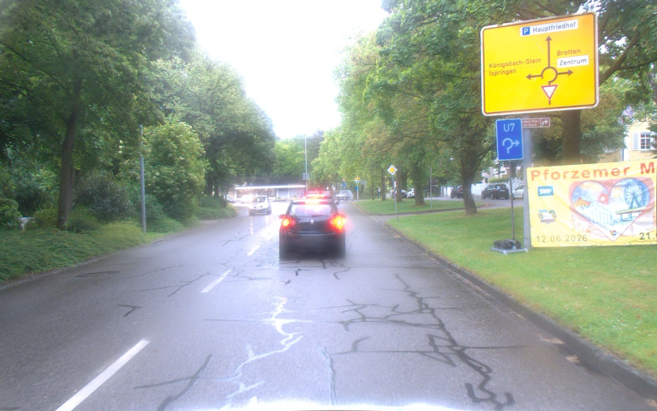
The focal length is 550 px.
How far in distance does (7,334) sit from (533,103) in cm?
1114

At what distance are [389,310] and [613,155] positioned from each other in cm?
6174

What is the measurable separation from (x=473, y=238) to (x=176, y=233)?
1488 centimetres

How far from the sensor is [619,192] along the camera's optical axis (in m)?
12.3

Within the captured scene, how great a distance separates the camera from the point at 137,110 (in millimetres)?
19703

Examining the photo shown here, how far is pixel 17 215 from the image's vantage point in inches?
874

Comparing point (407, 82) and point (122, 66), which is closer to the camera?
point (122, 66)

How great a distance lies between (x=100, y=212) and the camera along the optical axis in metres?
21.9

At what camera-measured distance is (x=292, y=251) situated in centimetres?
1408

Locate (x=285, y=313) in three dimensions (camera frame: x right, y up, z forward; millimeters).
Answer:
(-647, -1426, 7439)

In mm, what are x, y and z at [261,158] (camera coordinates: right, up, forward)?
(-6966, 4054, 53607)

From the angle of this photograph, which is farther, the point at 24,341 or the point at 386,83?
the point at 386,83

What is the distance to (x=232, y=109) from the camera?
39597 millimetres

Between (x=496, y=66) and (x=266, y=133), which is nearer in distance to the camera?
(x=496, y=66)

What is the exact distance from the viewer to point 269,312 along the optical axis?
748cm

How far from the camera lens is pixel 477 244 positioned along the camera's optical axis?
14.9 metres

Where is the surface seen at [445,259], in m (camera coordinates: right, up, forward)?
(2.70, -1.33, 13.38)

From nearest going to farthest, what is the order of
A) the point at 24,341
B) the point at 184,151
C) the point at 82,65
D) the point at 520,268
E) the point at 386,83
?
the point at 24,341
the point at 520,268
the point at 82,65
the point at 386,83
the point at 184,151

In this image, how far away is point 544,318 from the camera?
6.89 m

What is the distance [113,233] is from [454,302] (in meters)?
14.3

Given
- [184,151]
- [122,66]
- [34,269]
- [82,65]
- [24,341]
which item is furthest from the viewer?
[184,151]

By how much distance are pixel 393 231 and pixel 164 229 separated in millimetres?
11079

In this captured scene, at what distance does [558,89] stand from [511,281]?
571cm
